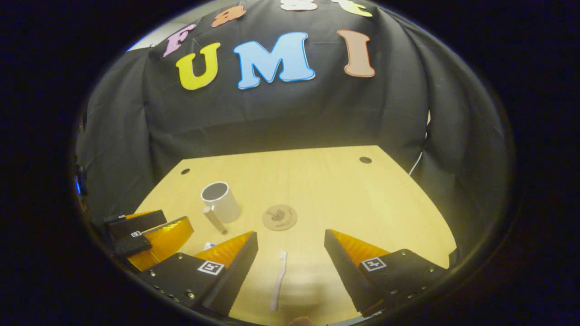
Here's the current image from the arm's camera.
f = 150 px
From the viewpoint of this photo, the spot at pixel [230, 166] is 61 centimetres away.
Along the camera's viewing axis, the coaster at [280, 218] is 36 centimetres out.
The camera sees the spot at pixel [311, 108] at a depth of 57 centimetres.
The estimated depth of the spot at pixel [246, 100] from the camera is 59 centimetres.
